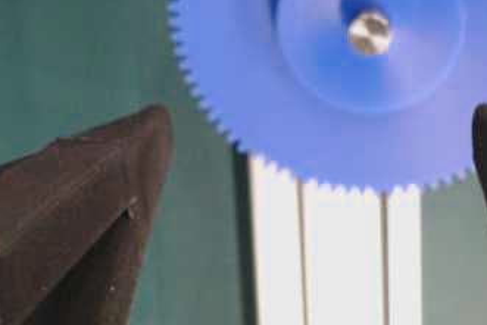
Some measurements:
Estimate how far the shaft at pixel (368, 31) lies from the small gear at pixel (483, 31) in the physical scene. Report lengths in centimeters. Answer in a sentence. The small gear at pixel (483, 31) and the shaft at pixel (368, 31) sit about 4.0 cm from each other.
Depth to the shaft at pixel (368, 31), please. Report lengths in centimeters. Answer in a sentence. The camera is separated from the shaft at pixel (368, 31) by 26.7 cm.
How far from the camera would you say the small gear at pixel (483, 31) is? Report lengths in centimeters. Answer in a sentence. The small gear at pixel (483, 31) has a depth from the camera of 28.5 cm.
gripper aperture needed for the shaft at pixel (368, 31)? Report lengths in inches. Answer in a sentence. The shaft at pixel (368, 31) is roughly 0.5 in across.
